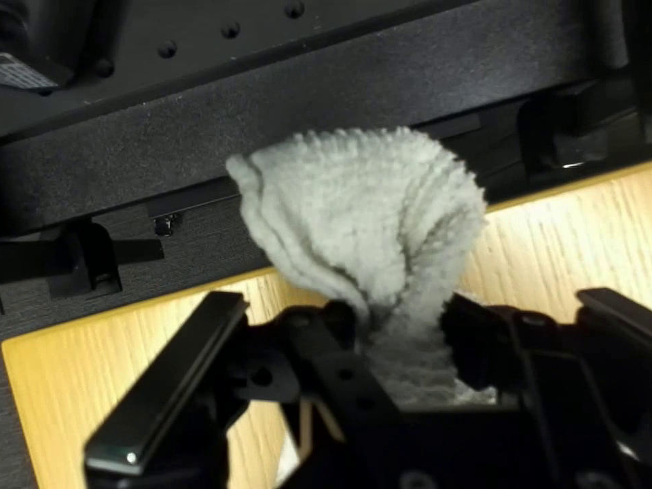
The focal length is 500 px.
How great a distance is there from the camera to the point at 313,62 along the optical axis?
0.678 ft

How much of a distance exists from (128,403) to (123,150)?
5.79 inches

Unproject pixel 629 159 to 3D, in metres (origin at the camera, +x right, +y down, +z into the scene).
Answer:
(0.133, -0.037, 0.225)

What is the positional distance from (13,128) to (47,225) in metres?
0.043

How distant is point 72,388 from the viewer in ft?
0.712

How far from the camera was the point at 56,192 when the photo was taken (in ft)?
0.693

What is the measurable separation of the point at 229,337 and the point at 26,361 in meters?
0.151

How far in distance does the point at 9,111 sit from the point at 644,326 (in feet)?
0.777

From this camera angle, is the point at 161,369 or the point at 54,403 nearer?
the point at 161,369

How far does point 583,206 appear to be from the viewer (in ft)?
0.697

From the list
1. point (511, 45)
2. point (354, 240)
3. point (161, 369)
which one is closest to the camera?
point (161, 369)

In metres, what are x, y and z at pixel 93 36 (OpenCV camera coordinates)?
(-0.097, -0.087, 0.203)

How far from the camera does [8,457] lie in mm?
984

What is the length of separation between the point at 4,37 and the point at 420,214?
15.2 centimetres

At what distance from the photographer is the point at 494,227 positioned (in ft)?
0.696

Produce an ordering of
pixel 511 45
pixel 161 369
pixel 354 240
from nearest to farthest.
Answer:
pixel 161 369
pixel 354 240
pixel 511 45

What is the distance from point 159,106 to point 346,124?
0.079m

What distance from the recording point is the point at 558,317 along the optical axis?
21.2 cm

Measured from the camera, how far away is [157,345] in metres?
0.215

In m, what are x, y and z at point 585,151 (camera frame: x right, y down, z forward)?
(0.113, -0.041, 0.223)

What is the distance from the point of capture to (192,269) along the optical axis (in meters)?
0.964

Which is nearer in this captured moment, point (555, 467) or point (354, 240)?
point (555, 467)

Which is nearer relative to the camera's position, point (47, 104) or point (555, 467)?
point (555, 467)
